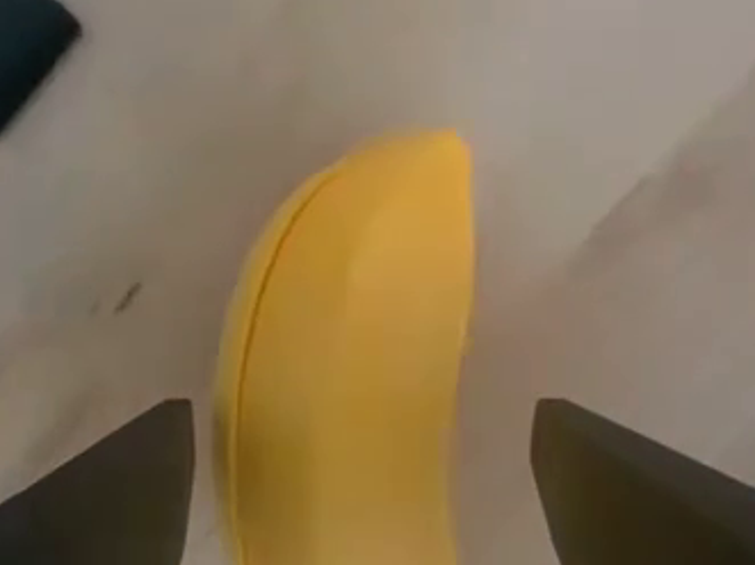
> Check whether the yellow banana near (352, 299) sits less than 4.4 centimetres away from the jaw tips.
yes
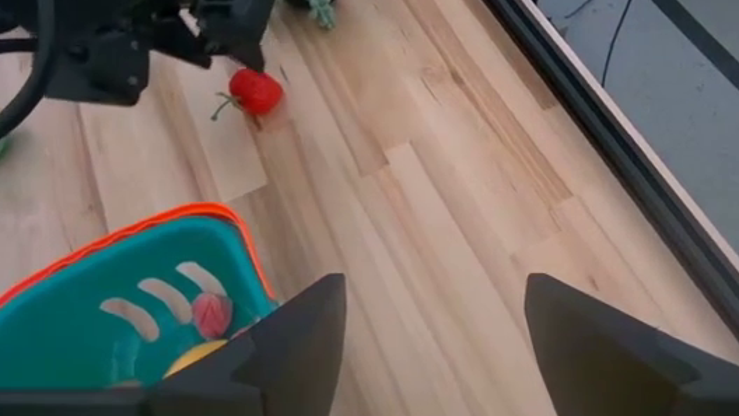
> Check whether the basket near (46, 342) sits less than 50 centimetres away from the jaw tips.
yes
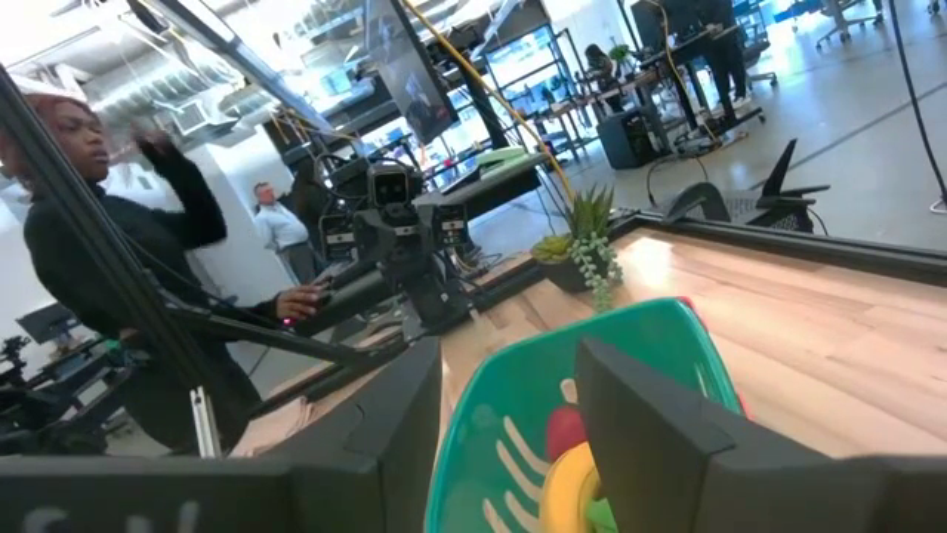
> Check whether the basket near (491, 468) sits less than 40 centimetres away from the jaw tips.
yes
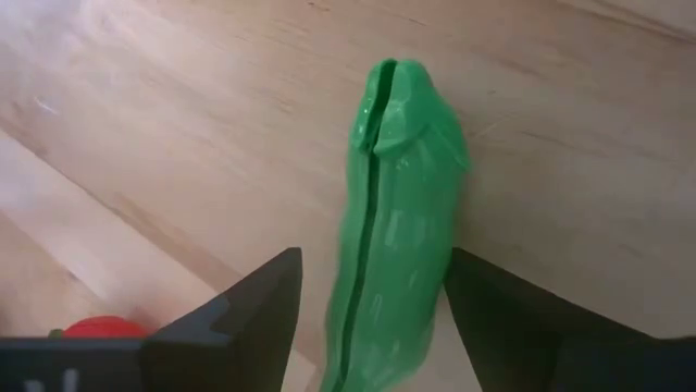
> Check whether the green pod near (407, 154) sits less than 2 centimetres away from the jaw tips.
no
